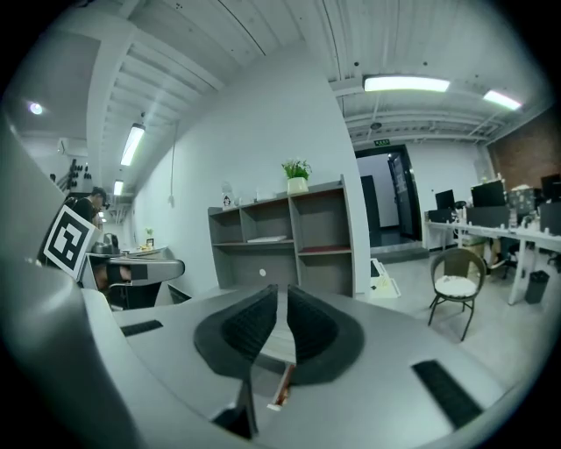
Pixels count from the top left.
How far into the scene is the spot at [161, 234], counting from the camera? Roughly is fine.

1.6 metres

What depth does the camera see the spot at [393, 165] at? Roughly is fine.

2.8 metres

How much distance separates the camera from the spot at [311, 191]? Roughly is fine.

0.6 metres

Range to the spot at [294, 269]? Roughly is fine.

0.7 metres

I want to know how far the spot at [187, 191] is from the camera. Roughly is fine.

1.2 metres

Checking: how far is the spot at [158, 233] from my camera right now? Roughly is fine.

1.6 metres

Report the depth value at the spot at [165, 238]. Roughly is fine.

1.5 metres

